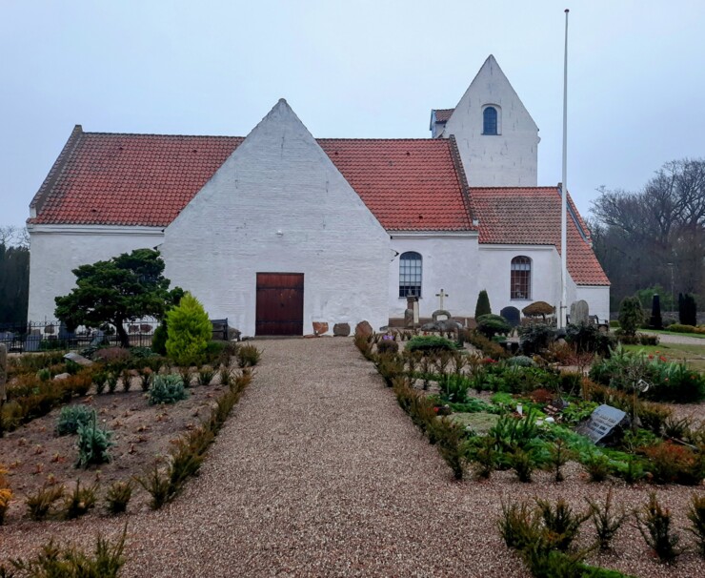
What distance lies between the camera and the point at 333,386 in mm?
9078

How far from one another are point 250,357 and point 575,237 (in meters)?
18.0

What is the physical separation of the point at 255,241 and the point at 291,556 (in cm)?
1474

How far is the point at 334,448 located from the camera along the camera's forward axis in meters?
6.03

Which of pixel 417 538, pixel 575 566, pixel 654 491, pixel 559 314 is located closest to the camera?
pixel 575 566

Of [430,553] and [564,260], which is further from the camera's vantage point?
[564,260]

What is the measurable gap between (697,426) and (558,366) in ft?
13.6

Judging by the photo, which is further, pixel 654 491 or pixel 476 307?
pixel 476 307

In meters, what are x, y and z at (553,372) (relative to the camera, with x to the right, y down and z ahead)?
(3.63, 1.50, 9.81)

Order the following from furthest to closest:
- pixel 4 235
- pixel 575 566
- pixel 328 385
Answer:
pixel 4 235 → pixel 328 385 → pixel 575 566

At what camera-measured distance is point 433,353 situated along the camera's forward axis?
12.3m

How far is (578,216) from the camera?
25906 mm

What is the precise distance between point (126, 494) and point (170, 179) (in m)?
18.5

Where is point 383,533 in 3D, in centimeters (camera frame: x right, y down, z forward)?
(23, 179, 399)

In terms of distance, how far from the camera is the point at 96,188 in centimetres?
2050

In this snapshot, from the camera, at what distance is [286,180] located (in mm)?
17844

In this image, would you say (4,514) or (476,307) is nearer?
(4,514)

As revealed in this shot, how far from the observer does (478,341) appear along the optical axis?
45.6 ft

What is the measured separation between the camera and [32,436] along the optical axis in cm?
689

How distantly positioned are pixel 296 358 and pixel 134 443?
5.89 metres

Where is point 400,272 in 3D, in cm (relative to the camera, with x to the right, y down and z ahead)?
(190, -66, 2155)

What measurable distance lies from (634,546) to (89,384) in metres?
7.96

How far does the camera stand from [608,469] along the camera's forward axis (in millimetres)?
5184
